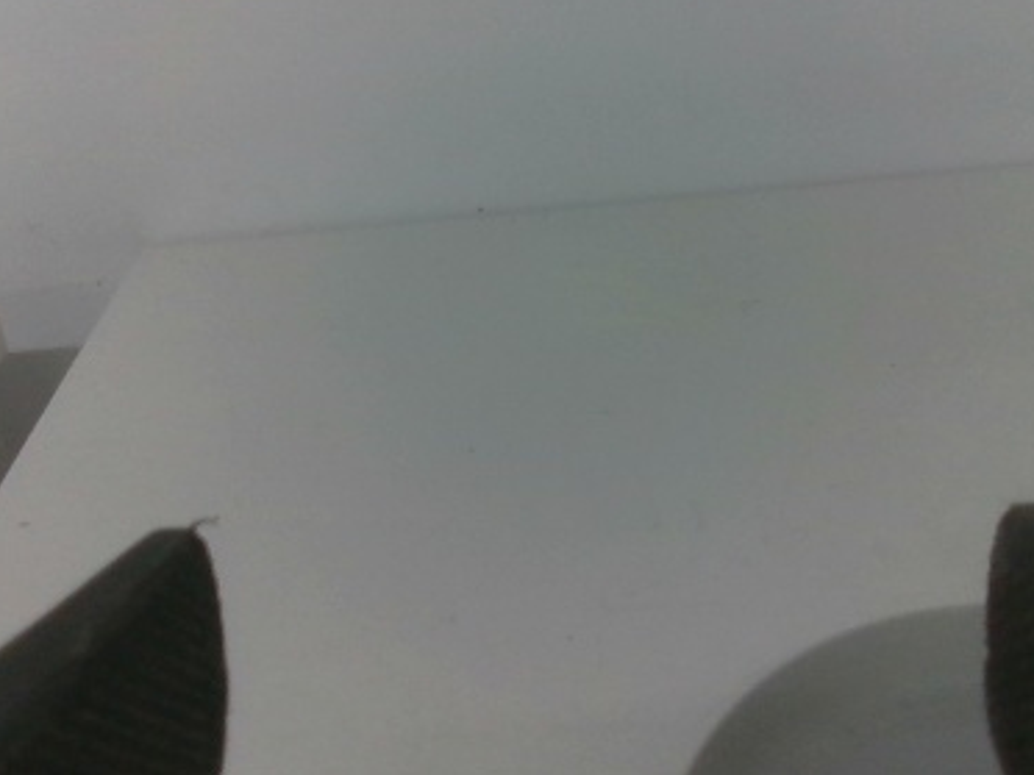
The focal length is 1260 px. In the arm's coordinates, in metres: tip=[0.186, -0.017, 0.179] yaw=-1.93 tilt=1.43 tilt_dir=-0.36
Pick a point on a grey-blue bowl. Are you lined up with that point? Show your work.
Grey-blue bowl: pixel (857, 718)
Spot straight below the gripper: below the image
Gap right in the image ≈ 0.067 m
Gap up in the image ≈ 0.150 m
Image right, in the arm's axes = (cos(yaw), sin(yaw)) = (cos(-1.93), sin(-1.93)) = (-0.352, -0.936)
Image up, in the arm's axes = (-sin(yaw), cos(yaw)) = (0.936, -0.352)
Move = gap right × image right + gap up × image up = 0.067 × (-0.352, -0.936) + 0.150 × (0.936, -0.352) = (0.117, -0.116) m
Target = tip + move = (0.186, -0.017) + (0.117, -0.116) = (0.303, -0.133) m
Length of the move = √(0.117² + (-0.116)²) = 0.165 m
Lined up (within 0.02 m)? 0.165 ≥ 0.02, so no
